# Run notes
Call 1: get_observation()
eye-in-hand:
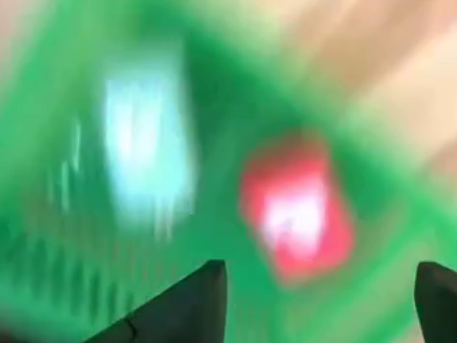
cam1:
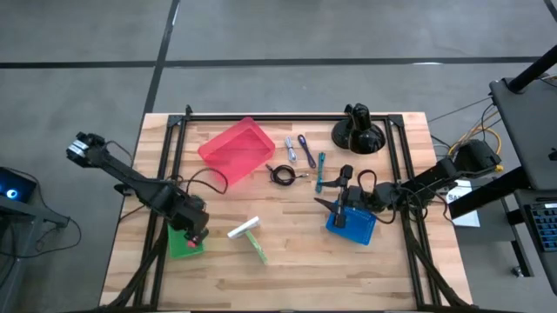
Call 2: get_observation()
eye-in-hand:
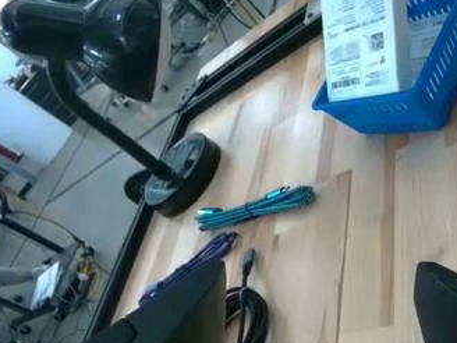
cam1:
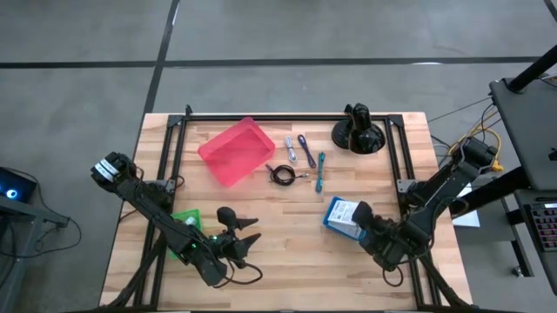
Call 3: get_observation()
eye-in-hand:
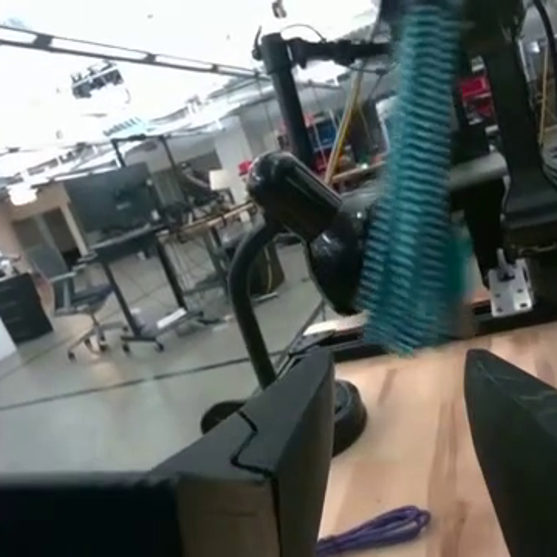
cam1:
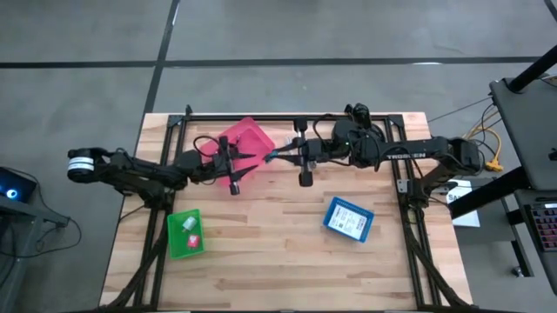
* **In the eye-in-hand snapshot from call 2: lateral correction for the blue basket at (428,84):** Right
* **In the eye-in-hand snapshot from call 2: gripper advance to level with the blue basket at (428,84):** 242 mm
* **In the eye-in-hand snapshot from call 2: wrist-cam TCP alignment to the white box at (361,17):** Right 51 mm, up 71 mm
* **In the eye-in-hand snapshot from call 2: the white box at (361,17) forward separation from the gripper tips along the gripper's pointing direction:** 280 mm
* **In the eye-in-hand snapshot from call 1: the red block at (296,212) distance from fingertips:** 94 mm
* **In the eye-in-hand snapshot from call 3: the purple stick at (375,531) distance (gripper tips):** 308 mm
